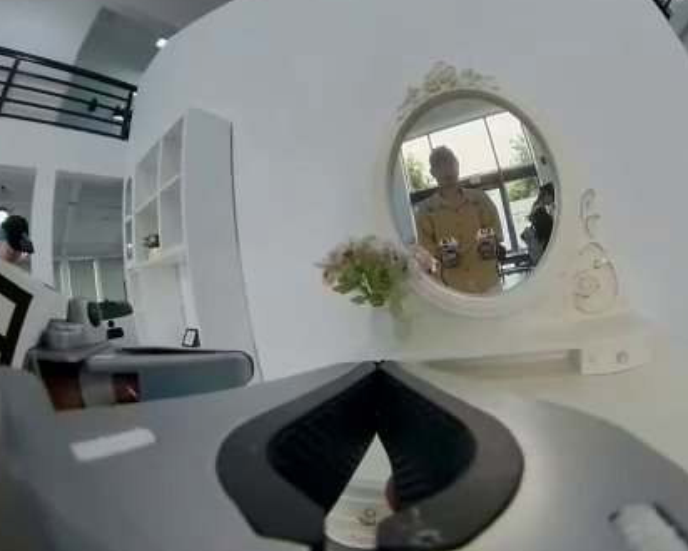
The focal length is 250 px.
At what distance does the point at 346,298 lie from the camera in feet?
2.701

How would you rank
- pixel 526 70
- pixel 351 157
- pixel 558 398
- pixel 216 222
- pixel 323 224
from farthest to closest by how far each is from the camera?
pixel 216 222, pixel 323 224, pixel 351 157, pixel 526 70, pixel 558 398

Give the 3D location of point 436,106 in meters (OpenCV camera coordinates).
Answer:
(0.259, -0.485, 0.587)

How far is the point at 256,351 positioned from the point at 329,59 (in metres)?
1.263

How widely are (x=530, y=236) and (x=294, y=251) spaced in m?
0.764

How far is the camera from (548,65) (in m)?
0.388

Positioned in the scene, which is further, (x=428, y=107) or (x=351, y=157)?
(x=351, y=157)

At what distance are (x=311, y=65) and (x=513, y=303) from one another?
1086 millimetres

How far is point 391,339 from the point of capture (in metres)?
0.649

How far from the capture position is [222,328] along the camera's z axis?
1.030 m

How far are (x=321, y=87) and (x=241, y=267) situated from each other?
2.729 ft

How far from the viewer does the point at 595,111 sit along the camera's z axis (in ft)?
1.170

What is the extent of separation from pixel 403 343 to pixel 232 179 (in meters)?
1.047

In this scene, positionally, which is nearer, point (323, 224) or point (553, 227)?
point (553, 227)

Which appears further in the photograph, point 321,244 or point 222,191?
point 222,191

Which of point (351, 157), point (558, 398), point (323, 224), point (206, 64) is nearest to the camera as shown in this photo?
point (558, 398)

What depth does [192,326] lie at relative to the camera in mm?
1462

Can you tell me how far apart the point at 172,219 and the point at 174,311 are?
2.139 ft

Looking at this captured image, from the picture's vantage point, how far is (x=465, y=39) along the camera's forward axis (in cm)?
48.1

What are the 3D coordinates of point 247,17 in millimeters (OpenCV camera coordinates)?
(-641, -1492, 1010)

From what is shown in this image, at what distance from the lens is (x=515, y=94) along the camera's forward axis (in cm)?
44.8

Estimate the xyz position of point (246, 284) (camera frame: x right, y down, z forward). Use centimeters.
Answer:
(-44.2, 4.7, 112.8)

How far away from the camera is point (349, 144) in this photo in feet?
2.413
